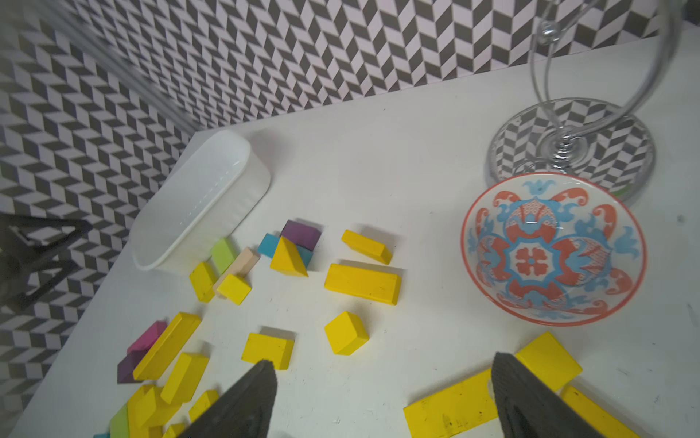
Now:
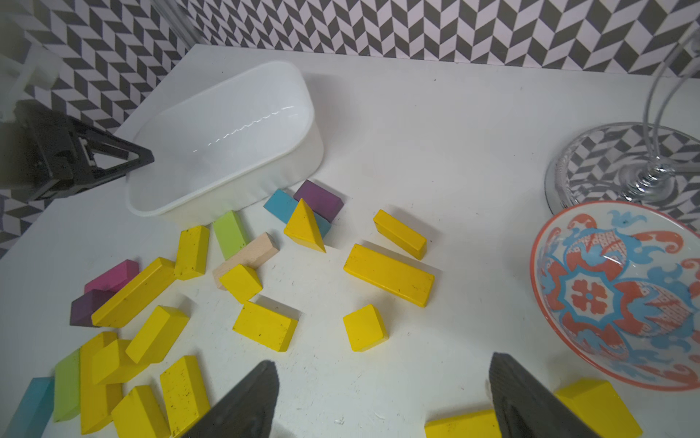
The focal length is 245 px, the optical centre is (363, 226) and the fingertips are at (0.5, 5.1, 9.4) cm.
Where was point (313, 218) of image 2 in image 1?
[296, 250]
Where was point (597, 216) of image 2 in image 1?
[516, 190]
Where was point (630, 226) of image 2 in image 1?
[546, 192]
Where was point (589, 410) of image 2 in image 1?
[536, 360]
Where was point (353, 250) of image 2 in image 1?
[330, 269]
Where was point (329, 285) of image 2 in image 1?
[315, 304]
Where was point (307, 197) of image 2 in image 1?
[289, 234]
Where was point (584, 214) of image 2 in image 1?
[504, 191]
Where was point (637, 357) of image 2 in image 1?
[570, 303]
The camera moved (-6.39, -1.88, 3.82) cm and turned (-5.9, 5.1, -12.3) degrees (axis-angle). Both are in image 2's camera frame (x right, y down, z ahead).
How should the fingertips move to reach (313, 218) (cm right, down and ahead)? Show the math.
Same point in image 1: (296, 250)
Lens distortion: small
With the camera's turn undone = (296, 250) rotated by (5.9, -5.1, 12.3) degrees = (271, 208)
Shift in x = 271 − 313 = -42 px
Pixels from centre = 271 − 363 = -92 px
Depth = (focal length × move right − pixels from centre × move ahead) / shift = (245 × (-6.39) − (-92) × 3.82) / (-42) = (-1565.55 − (-351.44)) / (-42) = -1214.11 / (-42) = 28.9 cm
Right of the camera = (x − centre x) × depth / focal length = (313 − 363) × 28.9 / 245 = -5.9 cm
Down from the camera = (y − centre y) × depth / focal length = (218 − 226) × 28.9 / 245 = -0.9 cm
Offset = (right, down, depth) − fingertips = (-5.9, -0.9, 28.9) − (0.5, 5.1, 9.4) = (-6.4, -6.0, 19.5) cm
Would closing now pinch that exact spot? no
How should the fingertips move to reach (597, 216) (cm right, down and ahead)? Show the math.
Same point in image 1: (516, 190)
Lens distortion: small
With the camera's turn undone = (516, 190) rotated by (5.9, -5.1, 12.3) degrees = (496, 197)
Shift in x = 496 − 597 = -101 px
Pixels from centre = 496 − 363 = 133 px
Depth = (focal length × move right − pixels from centre × move ahead) / shift = (245 × (-6.39) − 133 × 3.82) / (-101) = (-1565.55 − 508.06) / (-101) = -2073.61 / (-101) = 20.5 cm
Right of the camera = (x − centre x) × depth / focal length = (597 − 363) × 20.5 / 245 = 19.6 cm
Down from the camera = (y − centre y) × depth / focal length = (216 − 226) × 20.5 / 245 = -0.8 cm
Offset = (right, down, depth) − fingertips = (19.6, -0.8, 20.5) − (0.5, 5.1, 9.4) = (19.1, -5.9, 11.1) cm
Would closing now pinch that exact spot? no
